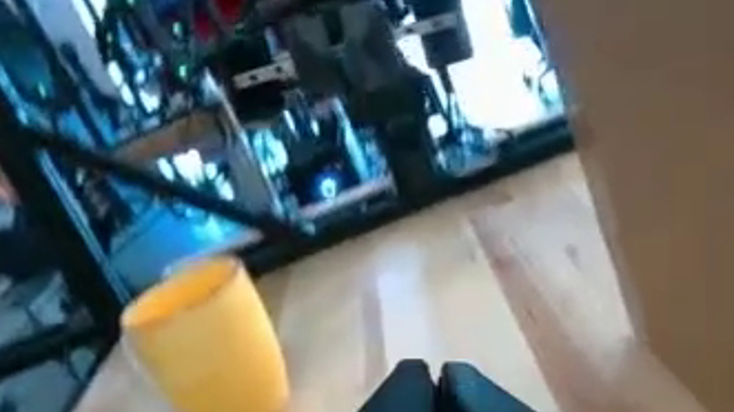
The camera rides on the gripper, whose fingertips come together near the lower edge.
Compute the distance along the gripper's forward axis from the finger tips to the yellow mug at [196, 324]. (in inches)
About 12.1 inches.
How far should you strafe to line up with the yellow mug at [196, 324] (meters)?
0.127 meters to the left.
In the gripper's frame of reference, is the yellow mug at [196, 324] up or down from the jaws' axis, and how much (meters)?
0.123 meters down.
